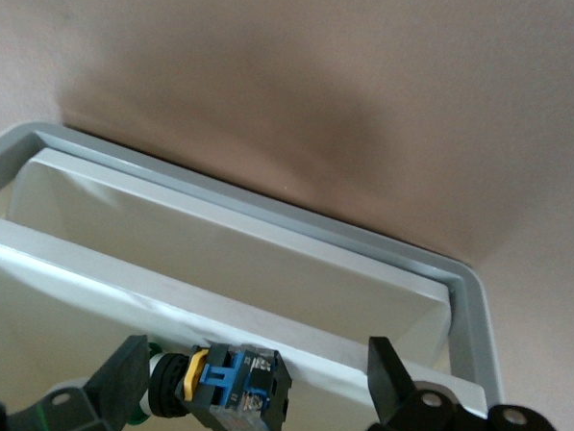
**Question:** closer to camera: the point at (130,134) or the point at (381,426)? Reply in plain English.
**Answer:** The point at (381,426) is closer to the camera.

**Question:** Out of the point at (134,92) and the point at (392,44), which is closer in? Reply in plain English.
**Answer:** The point at (392,44) is nearer.

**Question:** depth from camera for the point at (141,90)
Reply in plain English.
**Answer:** Somewhere near 194 millimetres.

